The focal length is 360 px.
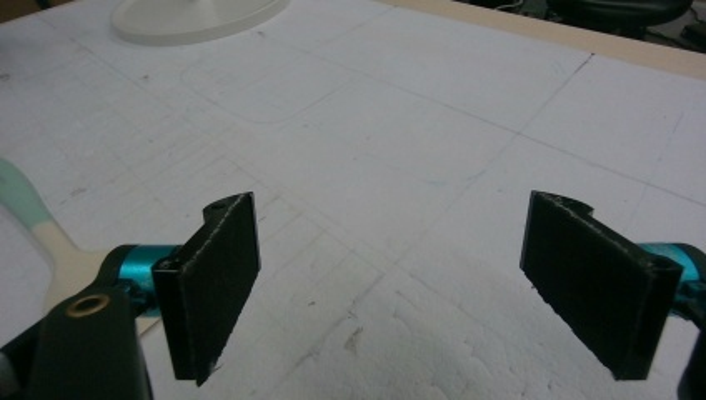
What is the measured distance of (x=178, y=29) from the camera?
371 mm

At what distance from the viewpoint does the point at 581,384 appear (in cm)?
12.9

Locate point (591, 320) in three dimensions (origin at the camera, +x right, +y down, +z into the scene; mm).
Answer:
(50, 25, 74)

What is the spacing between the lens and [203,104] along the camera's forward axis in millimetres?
284

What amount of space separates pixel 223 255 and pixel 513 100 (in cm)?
23.4

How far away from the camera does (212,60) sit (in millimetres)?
335

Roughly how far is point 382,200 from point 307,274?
0.057 m

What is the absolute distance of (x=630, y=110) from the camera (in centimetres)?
23.2

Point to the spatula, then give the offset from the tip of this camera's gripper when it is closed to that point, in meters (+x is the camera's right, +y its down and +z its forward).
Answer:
(39,229), offset (-0.188, 0.010, 0.093)

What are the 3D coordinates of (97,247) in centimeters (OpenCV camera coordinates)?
(-13.6, 2.6, 19.2)

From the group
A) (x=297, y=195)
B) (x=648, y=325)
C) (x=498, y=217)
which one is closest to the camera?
(x=648, y=325)

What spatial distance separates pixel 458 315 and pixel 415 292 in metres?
0.020

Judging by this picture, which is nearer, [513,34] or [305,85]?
[305,85]

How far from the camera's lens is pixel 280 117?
26.1cm

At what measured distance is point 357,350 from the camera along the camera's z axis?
0.471ft

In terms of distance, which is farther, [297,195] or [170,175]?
[170,175]

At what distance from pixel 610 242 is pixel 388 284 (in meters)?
0.103

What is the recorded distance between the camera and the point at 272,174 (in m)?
0.220
